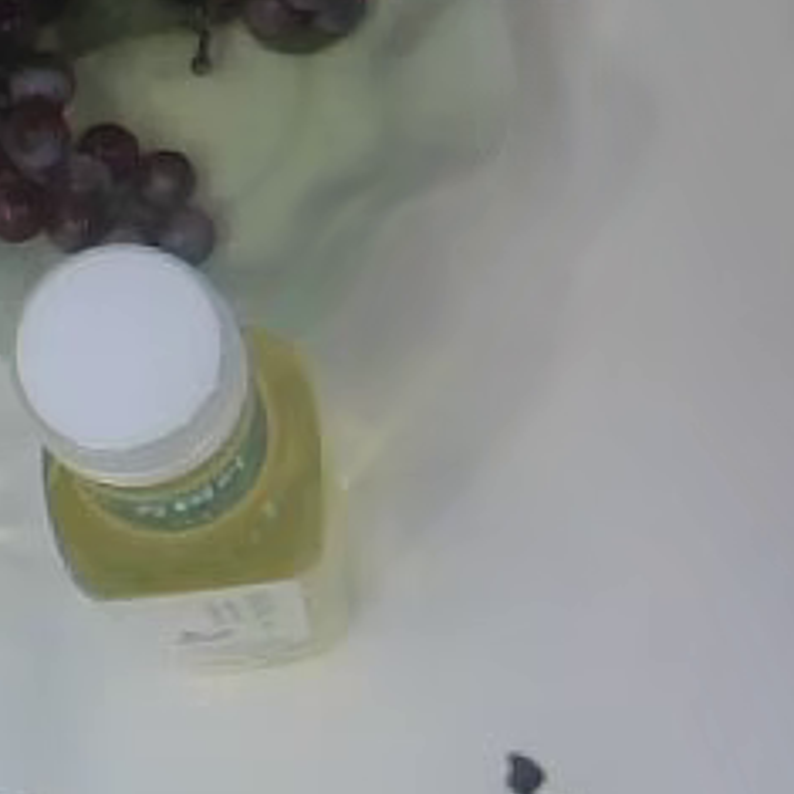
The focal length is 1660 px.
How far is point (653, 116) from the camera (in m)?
0.503
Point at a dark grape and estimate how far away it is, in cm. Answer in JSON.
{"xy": [18, 207], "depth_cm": 48.9}
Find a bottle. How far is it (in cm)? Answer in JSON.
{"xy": [190, 501], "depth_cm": 31.9}
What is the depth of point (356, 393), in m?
0.493
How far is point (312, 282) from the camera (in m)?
0.493
